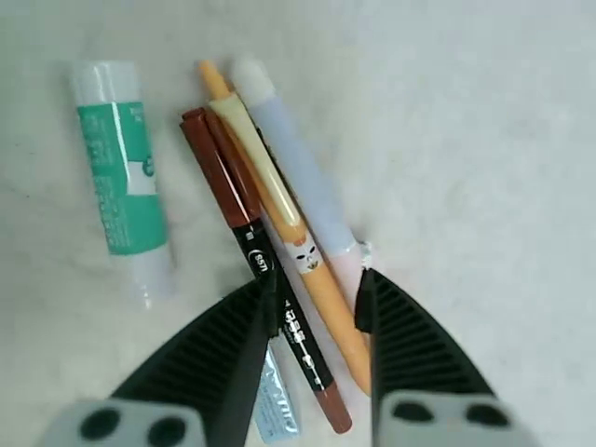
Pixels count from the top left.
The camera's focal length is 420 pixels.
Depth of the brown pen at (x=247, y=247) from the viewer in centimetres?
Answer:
Approx. 15.4 cm.
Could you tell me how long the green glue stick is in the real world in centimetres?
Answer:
Approx. 8.4 cm.
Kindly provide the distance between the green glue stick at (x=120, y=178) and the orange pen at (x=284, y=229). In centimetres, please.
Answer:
Approx. 5.7 cm.
